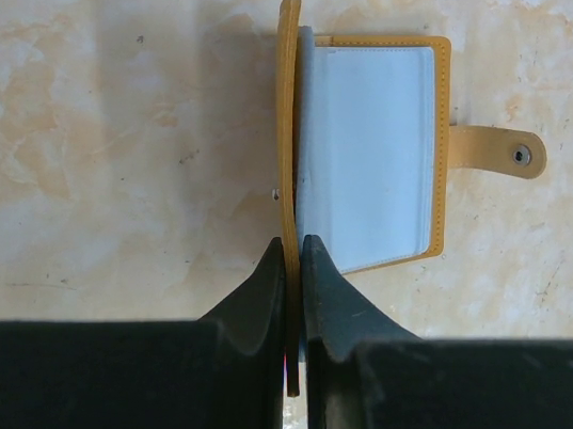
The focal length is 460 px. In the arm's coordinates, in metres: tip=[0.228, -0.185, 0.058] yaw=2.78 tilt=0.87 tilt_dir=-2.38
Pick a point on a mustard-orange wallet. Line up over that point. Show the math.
Mustard-orange wallet: at (370, 144)
Spot straight below the gripper: (247, 223)
Gap right in the picture ≈ 0.048 m
Gap up in the picture ≈ 0.032 m
Picture right, in the arm's axes = (cos(yaw), sin(yaw)) = (cos(2.78), sin(2.78)) = (-0.935, 0.354)
Picture up, in the arm's axes = (-sin(yaw), cos(yaw)) = (-0.354, -0.935)
Move = gap right × picture right + gap up × picture up = 0.048 × (-0.935, 0.354) + 0.032 × (-0.354, -0.935) = (-0.056, -0.013) m
New position = tip + move = (0.228, -0.185) + (-0.056, -0.013) = (0.172, -0.198) m
Distance to move = √((-0.056)² + (-0.013)²) = 0.057 m
Lined up to begin with (within 0.02 m)? 0.057 ≥ 0.02, so no
